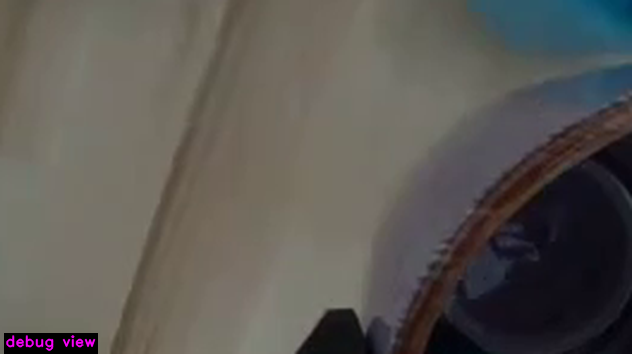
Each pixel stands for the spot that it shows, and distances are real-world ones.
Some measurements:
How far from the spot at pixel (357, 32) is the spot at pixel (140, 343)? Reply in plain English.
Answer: The distance of the spot at pixel (140, 343) from the spot at pixel (357, 32) is about 14.3 cm.
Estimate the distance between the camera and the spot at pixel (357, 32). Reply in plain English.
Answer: Along the camera's viewing axis, the spot at pixel (357, 32) is 29.1 cm out.
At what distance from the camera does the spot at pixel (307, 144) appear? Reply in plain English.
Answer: The estimated depth of the spot at pixel (307, 144) from the camera is 29.2 cm.
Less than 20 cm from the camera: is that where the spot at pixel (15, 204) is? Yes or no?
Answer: No.
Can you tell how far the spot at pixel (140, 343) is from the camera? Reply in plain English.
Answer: The spot at pixel (140, 343) appears at a camera distance of 29.0 cm.
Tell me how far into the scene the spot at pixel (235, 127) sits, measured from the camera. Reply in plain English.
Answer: Seen from the camera, the spot at pixel (235, 127) lies at a depth of 28.9 cm.
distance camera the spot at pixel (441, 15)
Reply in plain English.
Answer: In camera coordinates, the spot at pixel (441, 15) has a depth of 29.4 cm.
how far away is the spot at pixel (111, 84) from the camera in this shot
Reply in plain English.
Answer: The estimated depth of the spot at pixel (111, 84) from the camera is 28.4 cm.
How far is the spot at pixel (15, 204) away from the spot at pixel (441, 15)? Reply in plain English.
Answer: The distance from the spot at pixel (15, 204) to the spot at pixel (441, 15) is 17.2 cm.
